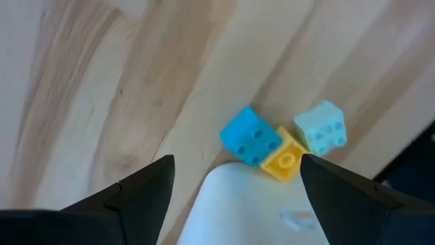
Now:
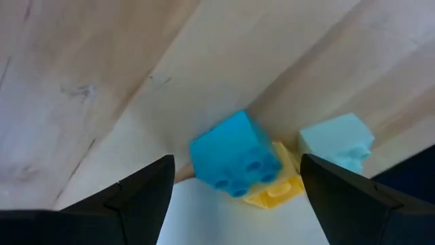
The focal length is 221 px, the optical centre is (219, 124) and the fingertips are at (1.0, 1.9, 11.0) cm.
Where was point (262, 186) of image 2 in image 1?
[271, 153]
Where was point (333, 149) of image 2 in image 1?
[318, 126]
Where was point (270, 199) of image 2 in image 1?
[282, 169]
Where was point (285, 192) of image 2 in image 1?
[291, 164]
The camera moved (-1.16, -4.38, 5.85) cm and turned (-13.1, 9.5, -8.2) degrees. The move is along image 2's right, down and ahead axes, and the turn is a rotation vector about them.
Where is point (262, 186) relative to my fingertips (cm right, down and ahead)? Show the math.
In image 1: (271, 153)
Lens distortion: small
Without the rotation = (271, 153) rotated by (13.1, -9.5, 8.2) degrees = (232, 107)
Parallax in y = 107 - 186 = -79 px
Pixels from centre = 107 - 124 = -17 px
Depth = (focal length * move down - pixels from centre * move ahead) / parallax = (221 * (-4.38) - (-17) * 5.85) / (-79) = (-967.98 - (-99.45)) / (-79) = -868.53 / (-79) = 11.0 cm
Right of the camera = (x - centre x) * depth / focal length = (262 - 219) * 11.0 / 221 = 2.1 cm
Down from the camera = (y - centre y) * depth / focal length = (186 - 124) * 11.0 / 221 = 3.1 cm
Offset = (right, down, depth) - fingertips = (2.1, 3.1, 11.0) - (1.0, 1.9, 11.0) = (1.1, 1.2, 0.0) cm
Between the fingers? maybe
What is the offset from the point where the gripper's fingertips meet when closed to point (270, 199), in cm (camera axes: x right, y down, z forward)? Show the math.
In image 1: (282, 169)
Lens distortion: small
Without the rotation = (282, 169) rotated by (13.1, -9.5, 8.2) degrees = (240, 123)
Parallax in y = 123 - 199 = -76 px
Pixels from centre = 123 - 124 = -1 px
Depth = (focal length * move down - pixels from centre * move ahead) / parallax = (221 * (-4.38) - (-1) * 5.85) / (-76) = (-967.98 - (-5.85)) / (-76) = -962.13 / (-76) = 12.7 cm
Right of the camera = (x - centre x) * depth / focal length = (270 - 219) * 12.7 / 221 = 2.9 cm
Down from the camera = (y - centre y) * depth / focal length = (199 - 124) * 12.7 / 221 = 4.3 cm
Offset = (right, down, depth) - fingertips = (2.9, 4.3, 12.7) - (1.0, 1.9, 11.0) = (1.9, 2.4, 1.7) cm
Between the fingers? no
